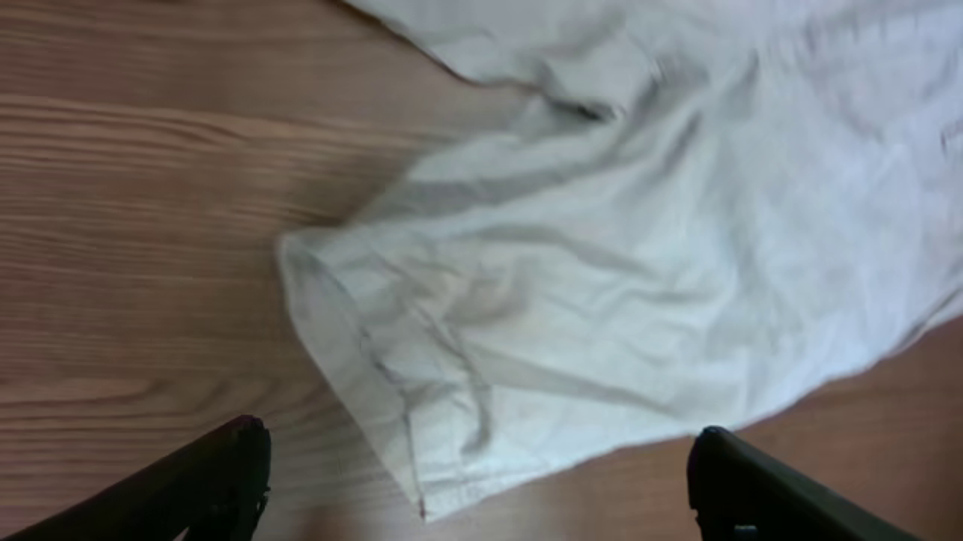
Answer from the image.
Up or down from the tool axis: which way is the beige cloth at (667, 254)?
Move down.
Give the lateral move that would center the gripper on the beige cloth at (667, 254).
12.8 centimeters to the right, more or less.
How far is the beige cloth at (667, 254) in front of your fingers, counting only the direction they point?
24.0 centimeters.
